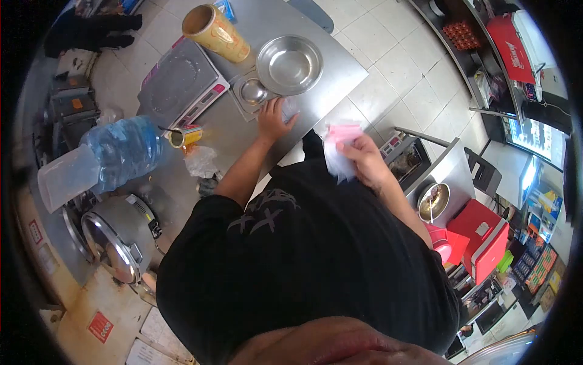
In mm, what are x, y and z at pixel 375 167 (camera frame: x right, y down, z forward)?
(162, -24, 346)

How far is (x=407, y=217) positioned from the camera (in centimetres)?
35.9

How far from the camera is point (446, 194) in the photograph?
0.758 m

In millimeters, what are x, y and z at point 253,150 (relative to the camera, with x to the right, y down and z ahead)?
(-123, -90, 556)

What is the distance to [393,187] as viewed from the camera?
363 mm

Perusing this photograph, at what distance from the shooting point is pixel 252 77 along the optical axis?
0.612 meters

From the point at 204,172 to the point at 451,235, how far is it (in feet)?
4.229

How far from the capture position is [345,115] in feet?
4.550

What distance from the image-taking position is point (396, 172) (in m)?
1.219

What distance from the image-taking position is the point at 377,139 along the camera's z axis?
1432mm

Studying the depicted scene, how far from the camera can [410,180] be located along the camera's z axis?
1.279m

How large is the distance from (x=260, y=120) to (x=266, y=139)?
0.067 meters

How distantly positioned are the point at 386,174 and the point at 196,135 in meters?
0.632

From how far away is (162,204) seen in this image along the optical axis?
32.64 inches

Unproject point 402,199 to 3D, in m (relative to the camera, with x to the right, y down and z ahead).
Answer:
(0.243, 0.043, 0.364)
